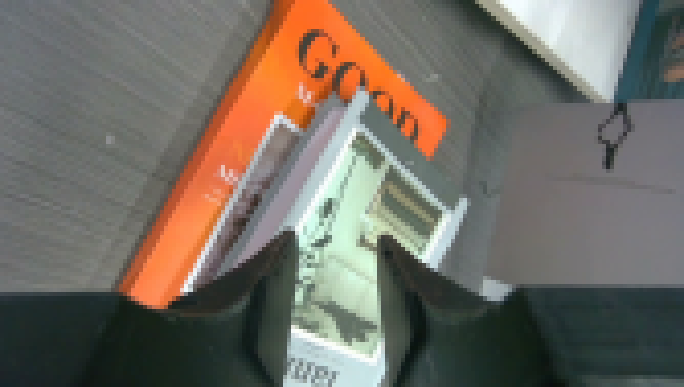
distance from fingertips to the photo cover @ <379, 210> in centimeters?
11.2
